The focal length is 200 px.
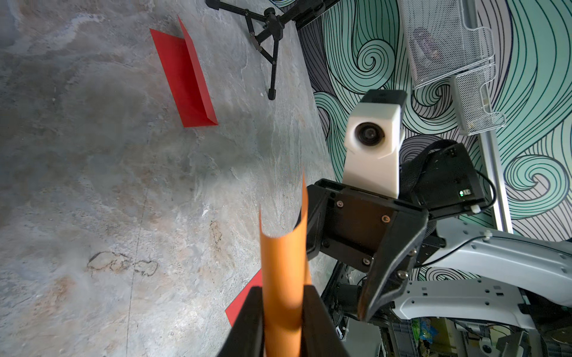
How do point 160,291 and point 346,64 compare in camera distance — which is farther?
point 346,64

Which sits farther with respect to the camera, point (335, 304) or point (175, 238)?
point (335, 304)

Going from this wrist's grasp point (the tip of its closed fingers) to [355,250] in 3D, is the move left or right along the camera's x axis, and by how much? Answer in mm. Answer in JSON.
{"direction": "right", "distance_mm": 69}

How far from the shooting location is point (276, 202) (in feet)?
1.32

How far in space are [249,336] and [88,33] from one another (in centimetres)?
29.5

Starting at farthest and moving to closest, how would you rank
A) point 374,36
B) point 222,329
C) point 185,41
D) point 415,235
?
1. point 374,36
2. point 185,41
3. point 222,329
4. point 415,235

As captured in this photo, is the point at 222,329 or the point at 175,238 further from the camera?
the point at 222,329

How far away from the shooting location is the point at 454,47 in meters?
0.47

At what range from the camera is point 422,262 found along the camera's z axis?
10.35 inches

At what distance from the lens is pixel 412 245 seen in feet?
0.48

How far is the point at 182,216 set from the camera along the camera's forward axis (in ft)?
0.80

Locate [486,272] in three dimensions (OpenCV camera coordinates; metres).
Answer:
(0.278, 0.115, 0.272)

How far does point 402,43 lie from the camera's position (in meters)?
0.59

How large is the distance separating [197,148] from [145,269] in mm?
149

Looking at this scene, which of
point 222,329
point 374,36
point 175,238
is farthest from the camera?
point 374,36

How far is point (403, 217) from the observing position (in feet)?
0.51

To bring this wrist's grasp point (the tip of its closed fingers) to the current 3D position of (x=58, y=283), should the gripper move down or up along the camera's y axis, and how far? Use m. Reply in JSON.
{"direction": "down", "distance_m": 0.023}

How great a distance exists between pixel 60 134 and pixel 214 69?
224 mm

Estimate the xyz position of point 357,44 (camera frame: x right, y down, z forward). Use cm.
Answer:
(24.1, -41.3, 64.1)

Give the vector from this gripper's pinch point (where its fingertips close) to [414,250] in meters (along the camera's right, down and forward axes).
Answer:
(0.102, -0.001, 0.059)

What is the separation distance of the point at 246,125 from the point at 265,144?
0.186ft

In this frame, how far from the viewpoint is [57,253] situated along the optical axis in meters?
0.16

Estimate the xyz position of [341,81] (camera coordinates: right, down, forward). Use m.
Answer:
(0.205, -0.323, 0.690)

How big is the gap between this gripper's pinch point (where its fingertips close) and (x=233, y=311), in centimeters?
22.5

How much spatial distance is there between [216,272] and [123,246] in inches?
4.43

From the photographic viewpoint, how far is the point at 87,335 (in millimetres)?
163
